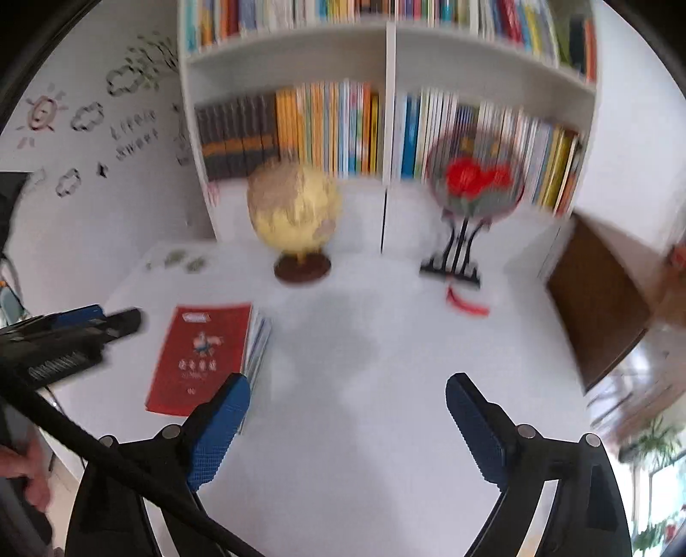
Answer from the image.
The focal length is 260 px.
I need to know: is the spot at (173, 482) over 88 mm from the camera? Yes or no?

No

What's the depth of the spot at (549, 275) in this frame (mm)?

About 607 mm

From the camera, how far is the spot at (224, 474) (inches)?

About 12.0 in

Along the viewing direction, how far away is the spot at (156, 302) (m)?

About 0.560 m

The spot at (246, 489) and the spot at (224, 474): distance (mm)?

About 43 mm

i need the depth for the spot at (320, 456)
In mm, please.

About 338 mm

